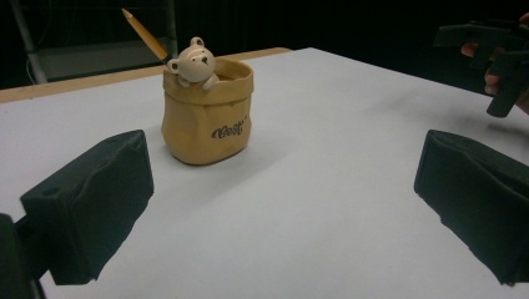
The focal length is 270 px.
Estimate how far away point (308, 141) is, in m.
0.31
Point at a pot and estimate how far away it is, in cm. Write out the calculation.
Pixel: (207, 112)
Endpoints: (206, 164), (209, 50)
Apparent size = √((209 - 206)² + (164 - 50)²) = 114 px
Real size ≈ 9.7 cm
Depth = focal length × real size / apparent size = 270 × 9.7 / 114 = 23.0 cm
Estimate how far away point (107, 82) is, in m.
0.44
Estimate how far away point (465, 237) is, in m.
0.07
